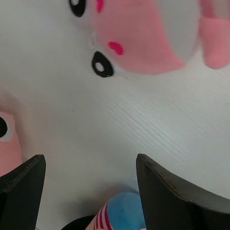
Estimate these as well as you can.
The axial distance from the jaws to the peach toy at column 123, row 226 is 9 mm.
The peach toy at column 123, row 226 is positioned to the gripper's right.
